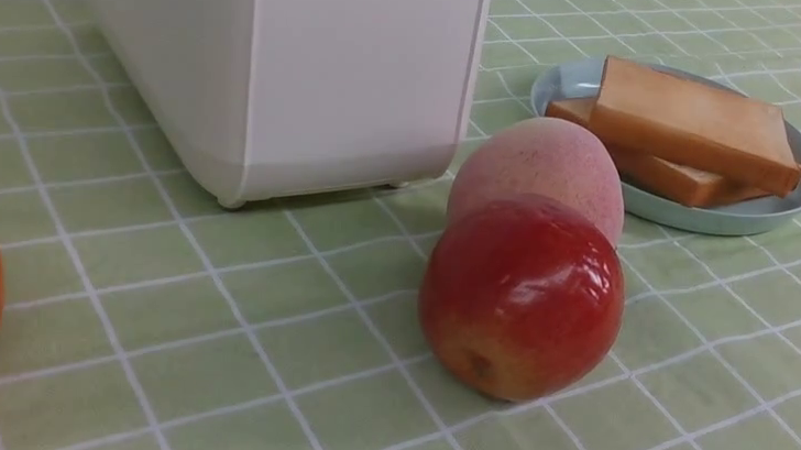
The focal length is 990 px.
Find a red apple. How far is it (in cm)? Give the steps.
Pixel: (525, 281)
Edge pixels: (473, 388), (570, 209)
Span in the image = √((570 − 473)² + (388 − 209)²) = 204 px
Real span ≈ 7.5 cm
Depth = focal length × real span / span in the image = 990 × 7.5 / 204 = 36.4 cm
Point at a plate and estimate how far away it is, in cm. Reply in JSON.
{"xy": [749, 217], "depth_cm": 52.1}
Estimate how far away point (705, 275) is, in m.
0.490
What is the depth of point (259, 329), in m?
0.378
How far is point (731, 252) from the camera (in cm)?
51.5
